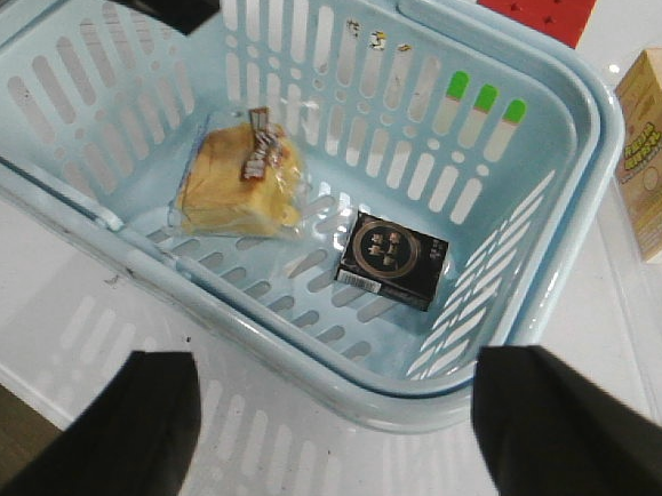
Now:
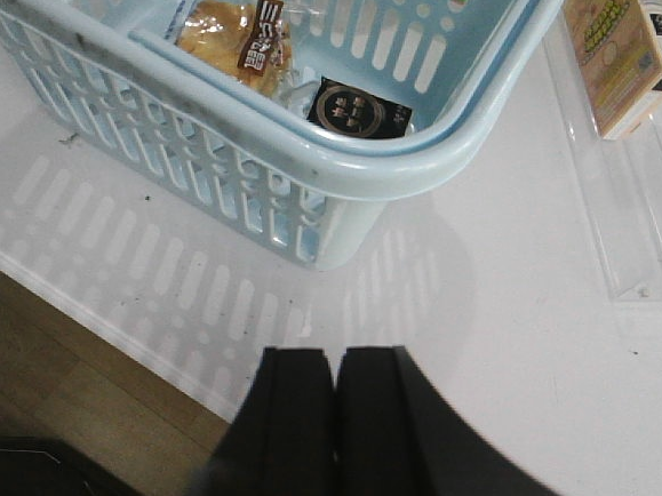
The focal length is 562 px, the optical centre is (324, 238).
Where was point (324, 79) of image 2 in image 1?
[360, 213]
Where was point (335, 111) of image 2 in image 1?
[371, 249]
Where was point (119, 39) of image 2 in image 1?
[167, 273]
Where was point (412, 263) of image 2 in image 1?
hidden
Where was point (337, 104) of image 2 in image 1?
[373, 241]
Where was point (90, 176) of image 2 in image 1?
[133, 316]
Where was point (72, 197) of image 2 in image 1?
[116, 339]
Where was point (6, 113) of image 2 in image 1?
[54, 252]
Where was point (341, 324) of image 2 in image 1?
[380, 476]
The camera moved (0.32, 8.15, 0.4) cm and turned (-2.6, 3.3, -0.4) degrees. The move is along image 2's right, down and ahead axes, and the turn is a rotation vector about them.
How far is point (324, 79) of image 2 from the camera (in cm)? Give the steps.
In image 1: (360, 213)
Lens distortion: small
Corrected for the turn = (360, 213) rotated by (2.6, -3.3, 0.4) degrees = (328, 188)
Shift in y = 188 - 79 = 109 px
Pixels from centre = 188 - 238 = -50 px
Depth = (focal length * move down - pixels from centre * move ahead) / shift = (562 * 8.15 - (-50) * 0.4) / 109 = (4580.3 - (-20)) / 109 = 4600.3 / 109 = 42.2 cm
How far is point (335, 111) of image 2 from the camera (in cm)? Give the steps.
In image 1: (371, 249)
Lens distortion: small
Corrected for the turn = (371, 249) rotated by (2.6, -3.3, 0.4) degrees = (339, 224)
Shift in y = 224 - 111 = 113 px
Pixels from centre = 224 - 238 = -14 px
Depth = (focal length * move down - pixels from centre * move ahead) / shift = (562 * 8.15 - (-14) * 0.4) / 113 = (4580.3 - (-5.6)) / 113 = 4585.9 / 113 = 40.6 cm
